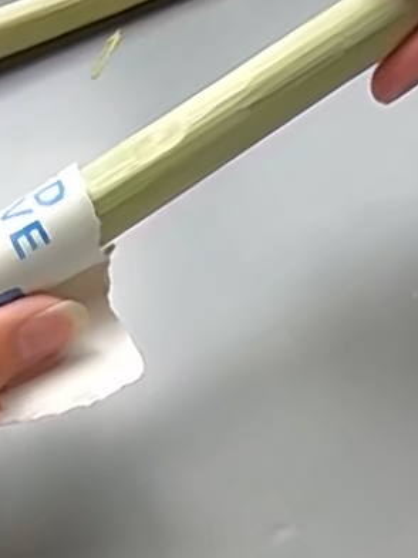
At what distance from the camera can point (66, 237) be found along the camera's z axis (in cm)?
19.0

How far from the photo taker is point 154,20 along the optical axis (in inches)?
13.97

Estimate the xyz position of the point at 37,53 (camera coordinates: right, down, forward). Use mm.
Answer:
(-73, -97, 347)

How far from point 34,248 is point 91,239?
0.045ft

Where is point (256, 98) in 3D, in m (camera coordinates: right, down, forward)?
(0.011, -0.044, 0.202)

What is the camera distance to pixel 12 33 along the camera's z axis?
334 mm

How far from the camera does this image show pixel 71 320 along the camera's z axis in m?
0.194

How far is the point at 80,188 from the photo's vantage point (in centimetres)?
19.3

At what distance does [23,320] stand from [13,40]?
0.614 feet

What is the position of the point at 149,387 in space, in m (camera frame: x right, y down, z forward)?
(-0.019, 0.035, 0.263)

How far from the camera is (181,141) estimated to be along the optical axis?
0.647ft

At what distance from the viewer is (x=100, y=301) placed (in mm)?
209

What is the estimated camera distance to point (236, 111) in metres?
0.200

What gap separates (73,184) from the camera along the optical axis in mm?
193
